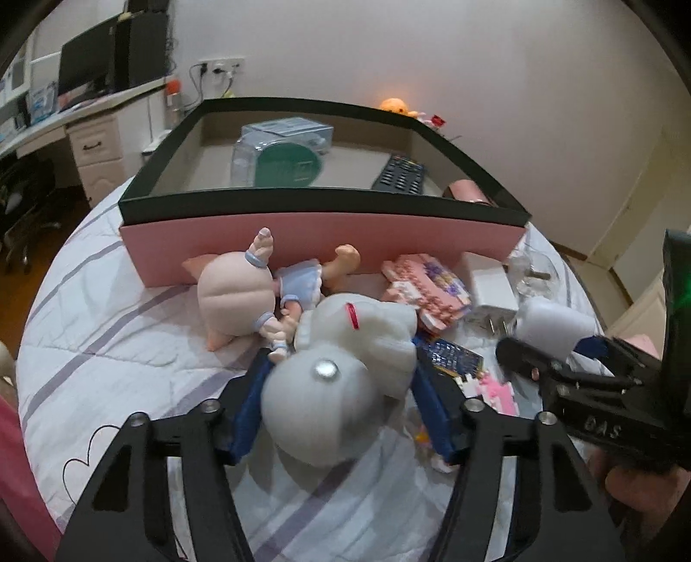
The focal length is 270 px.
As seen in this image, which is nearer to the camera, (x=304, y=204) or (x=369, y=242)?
(x=304, y=204)

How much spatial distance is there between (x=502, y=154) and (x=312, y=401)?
1.818m

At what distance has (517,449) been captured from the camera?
0.058 metres

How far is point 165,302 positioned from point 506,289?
8.56 inches

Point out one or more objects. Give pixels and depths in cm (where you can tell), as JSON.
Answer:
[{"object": "desk", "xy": [86, 129]}, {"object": "clear case", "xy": [289, 129]}, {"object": "pink-headed doll", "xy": [242, 298], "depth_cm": 10.6}, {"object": "pink box", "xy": [302, 237], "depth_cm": 13.4}, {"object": "remote", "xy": [399, 175], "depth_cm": 24.0}, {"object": "green-lidded case", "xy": [287, 166], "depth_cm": 17.5}]

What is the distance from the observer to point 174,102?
861 millimetres

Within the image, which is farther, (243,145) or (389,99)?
(389,99)

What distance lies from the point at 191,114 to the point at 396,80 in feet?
4.103

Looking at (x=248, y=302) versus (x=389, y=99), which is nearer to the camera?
(x=248, y=302)

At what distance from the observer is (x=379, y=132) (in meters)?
0.313

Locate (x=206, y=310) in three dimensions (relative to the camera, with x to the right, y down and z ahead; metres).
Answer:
(-0.057, 0.011, 0.105)

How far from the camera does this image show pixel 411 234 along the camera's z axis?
152mm

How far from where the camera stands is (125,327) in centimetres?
10.7

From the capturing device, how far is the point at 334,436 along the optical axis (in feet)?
0.240

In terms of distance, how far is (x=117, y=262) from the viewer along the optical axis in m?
0.130

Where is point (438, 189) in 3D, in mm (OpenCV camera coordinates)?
(113, -109, 277)

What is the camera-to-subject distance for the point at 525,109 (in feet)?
3.416

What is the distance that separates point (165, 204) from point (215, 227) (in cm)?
2.7
